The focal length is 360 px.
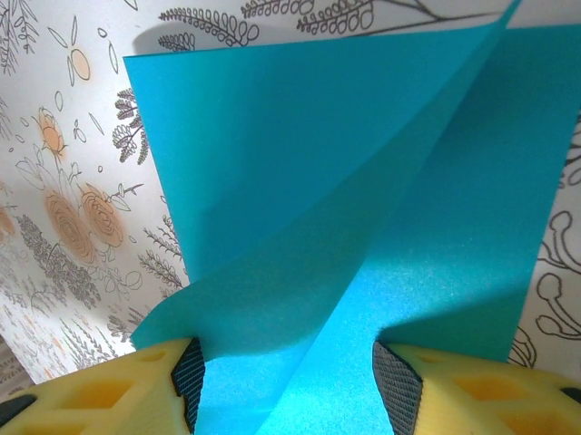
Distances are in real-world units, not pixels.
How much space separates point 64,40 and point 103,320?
0.539 feet

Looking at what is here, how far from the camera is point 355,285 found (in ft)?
0.275

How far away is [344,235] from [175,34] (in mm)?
61

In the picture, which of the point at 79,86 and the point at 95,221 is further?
the point at 95,221

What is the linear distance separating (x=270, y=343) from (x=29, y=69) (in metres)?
0.131

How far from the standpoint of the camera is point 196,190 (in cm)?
10.0

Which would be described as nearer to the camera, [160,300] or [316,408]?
[316,408]

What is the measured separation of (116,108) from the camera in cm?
10.9

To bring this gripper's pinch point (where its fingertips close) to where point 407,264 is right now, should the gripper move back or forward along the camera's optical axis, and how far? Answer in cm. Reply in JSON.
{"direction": "back", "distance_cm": 2.0}

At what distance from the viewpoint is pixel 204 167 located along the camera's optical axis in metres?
0.093

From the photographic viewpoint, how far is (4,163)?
0.189 meters

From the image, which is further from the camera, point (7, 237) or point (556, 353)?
point (7, 237)

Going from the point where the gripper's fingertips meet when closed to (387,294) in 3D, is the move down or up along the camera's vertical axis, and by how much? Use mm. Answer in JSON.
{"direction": "up", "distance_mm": 18}

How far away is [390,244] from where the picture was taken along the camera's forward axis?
74 millimetres

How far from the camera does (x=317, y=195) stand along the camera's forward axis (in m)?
0.078

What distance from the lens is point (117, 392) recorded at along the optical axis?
2.78 inches

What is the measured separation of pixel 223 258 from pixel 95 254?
100 mm

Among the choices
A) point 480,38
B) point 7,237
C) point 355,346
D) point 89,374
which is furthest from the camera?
point 7,237

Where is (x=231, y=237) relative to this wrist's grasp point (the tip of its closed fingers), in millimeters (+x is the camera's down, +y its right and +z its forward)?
(-30, -18, 7)

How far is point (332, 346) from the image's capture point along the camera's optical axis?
9.8cm

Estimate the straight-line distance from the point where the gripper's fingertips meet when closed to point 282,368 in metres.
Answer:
0.021

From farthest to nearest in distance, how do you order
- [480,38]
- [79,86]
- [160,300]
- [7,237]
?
[7,237] → [160,300] → [79,86] → [480,38]

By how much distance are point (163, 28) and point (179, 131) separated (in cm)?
2.4

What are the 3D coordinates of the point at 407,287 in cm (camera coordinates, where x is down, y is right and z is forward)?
(1.5, 2.5, 7.6)

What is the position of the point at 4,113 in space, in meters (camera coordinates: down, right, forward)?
(-0.047, -0.132, 0.160)

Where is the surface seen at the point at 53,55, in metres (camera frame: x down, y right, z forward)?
(-0.054, -0.079, 0.116)
